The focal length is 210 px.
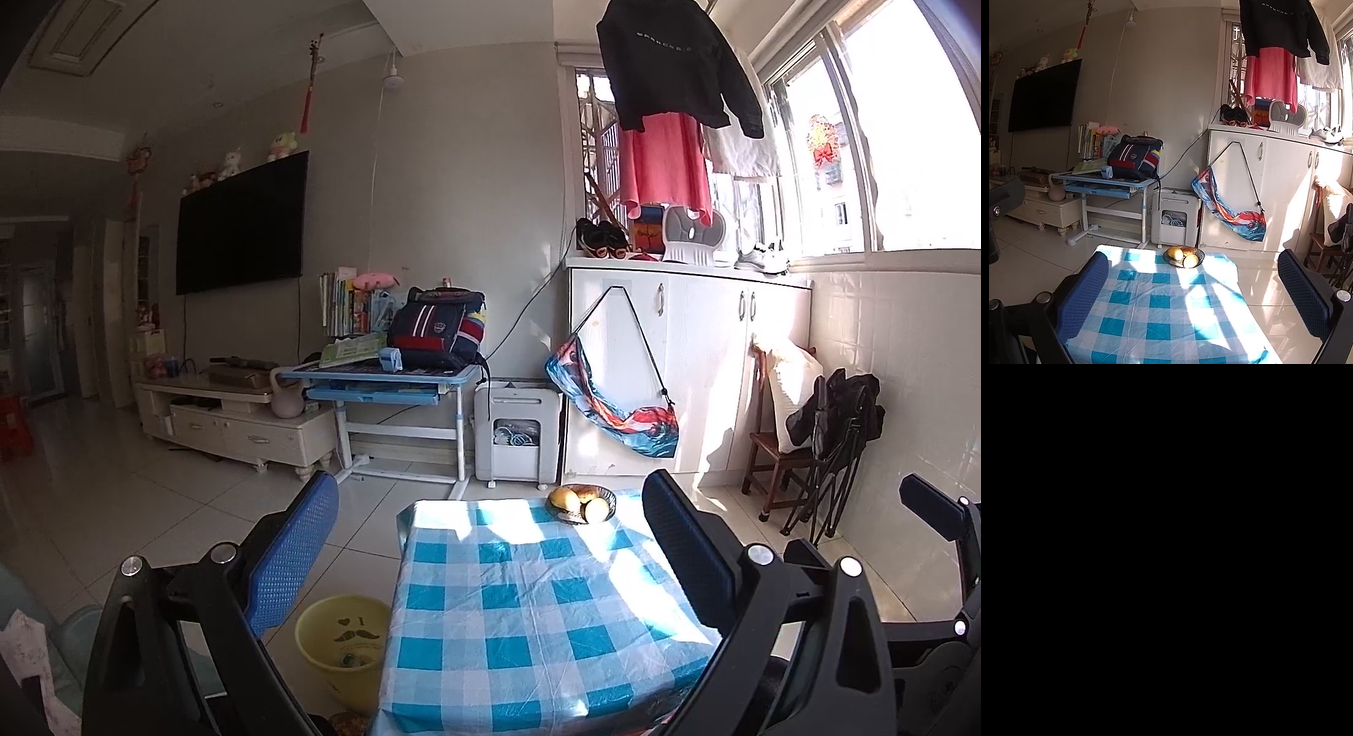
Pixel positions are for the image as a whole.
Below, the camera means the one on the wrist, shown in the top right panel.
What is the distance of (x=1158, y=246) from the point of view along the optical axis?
1.612 metres

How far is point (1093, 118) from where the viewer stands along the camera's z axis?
180.4 cm

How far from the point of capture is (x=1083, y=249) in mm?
1491

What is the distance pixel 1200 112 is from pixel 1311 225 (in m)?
1.265

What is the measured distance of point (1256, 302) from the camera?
984mm

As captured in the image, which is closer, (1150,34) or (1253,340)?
(1253,340)

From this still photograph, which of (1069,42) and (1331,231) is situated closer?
(1331,231)

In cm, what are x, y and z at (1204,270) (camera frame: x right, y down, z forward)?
(10.4, 28.9, 63.0)

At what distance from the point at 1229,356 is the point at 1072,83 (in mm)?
2251

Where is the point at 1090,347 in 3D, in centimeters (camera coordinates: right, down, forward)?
(-17.4, 32.2, 29.6)

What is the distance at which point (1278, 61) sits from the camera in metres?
1.202

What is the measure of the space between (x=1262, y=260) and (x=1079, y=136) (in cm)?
181.8

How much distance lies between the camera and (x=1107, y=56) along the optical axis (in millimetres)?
1685

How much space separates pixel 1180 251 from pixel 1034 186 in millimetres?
1632

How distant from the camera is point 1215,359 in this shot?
28.9cm

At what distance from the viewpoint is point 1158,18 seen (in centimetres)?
154.0

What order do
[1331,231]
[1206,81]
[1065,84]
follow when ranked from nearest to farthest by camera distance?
[1331,231], [1206,81], [1065,84]
